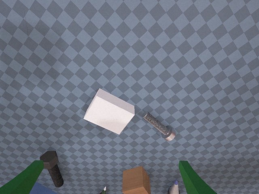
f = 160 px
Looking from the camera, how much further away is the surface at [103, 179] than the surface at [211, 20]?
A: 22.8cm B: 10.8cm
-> B
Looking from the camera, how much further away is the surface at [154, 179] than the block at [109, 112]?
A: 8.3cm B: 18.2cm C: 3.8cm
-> A
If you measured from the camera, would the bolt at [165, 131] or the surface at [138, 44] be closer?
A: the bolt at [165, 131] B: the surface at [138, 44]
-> B
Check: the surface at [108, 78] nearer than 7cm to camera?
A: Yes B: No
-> B
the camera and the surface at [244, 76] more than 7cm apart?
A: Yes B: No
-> A
